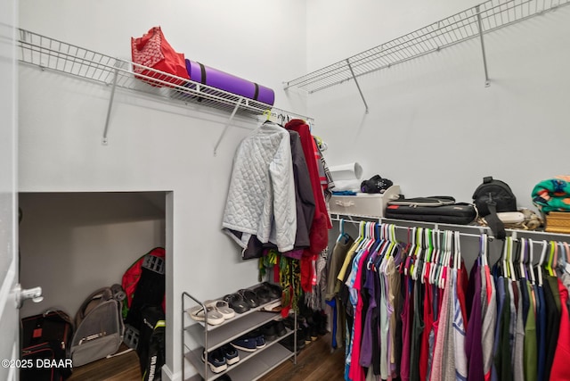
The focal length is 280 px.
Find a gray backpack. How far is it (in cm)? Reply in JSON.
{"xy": [98, 326], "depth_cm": 170.1}
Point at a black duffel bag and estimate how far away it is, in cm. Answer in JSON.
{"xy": [431, 210], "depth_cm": 133.4}
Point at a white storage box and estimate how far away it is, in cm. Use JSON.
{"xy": [362, 202], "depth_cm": 159.5}
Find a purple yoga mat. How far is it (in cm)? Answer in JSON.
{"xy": [229, 83], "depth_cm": 141.4}
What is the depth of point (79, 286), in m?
1.75
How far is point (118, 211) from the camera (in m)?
1.88
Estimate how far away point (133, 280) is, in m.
1.87
